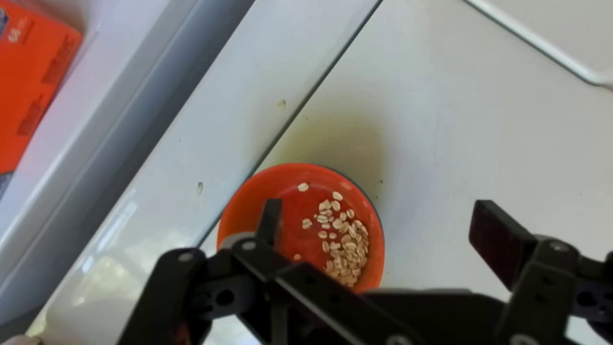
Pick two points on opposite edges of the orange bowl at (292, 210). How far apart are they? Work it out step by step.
Real size ≈ 10.9 cm
Edge pixels: (232, 196), (383, 242)
Size in the image = √((383 − 232)² + (242 − 196)²) = 158 px
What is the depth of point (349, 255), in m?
0.272
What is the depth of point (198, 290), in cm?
10.0
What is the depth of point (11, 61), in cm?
27.4
